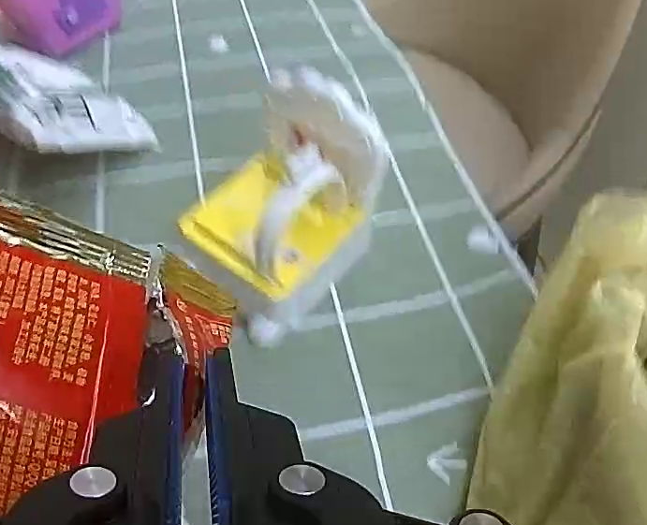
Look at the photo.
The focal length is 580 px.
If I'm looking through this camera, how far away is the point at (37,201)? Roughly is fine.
~262 mm
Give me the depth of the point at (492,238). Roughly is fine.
~267 mm
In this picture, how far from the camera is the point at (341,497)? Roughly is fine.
~81 mm
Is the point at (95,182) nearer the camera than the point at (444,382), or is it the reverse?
the point at (444,382)
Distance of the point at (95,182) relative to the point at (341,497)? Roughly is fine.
~237 mm
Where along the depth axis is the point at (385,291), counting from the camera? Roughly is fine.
~247 mm
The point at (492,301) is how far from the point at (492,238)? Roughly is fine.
~38 mm
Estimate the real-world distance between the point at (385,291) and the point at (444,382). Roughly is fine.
~48 mm
